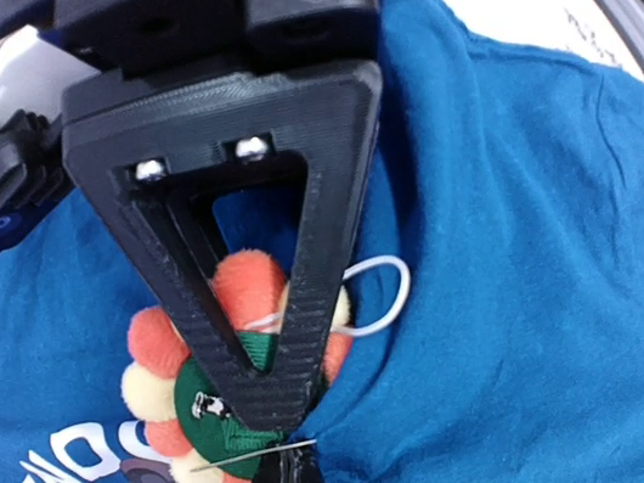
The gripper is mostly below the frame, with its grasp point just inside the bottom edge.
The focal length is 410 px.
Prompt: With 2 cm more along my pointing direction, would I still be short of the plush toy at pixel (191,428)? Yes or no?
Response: No

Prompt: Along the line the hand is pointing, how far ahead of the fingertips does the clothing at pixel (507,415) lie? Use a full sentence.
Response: The gripper's remaining advance to be level with the clothing at pixel (507,415) is 0.9 cm.

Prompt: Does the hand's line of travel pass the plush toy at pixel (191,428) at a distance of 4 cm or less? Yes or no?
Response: Yes

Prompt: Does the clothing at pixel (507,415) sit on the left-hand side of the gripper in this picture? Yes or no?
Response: No

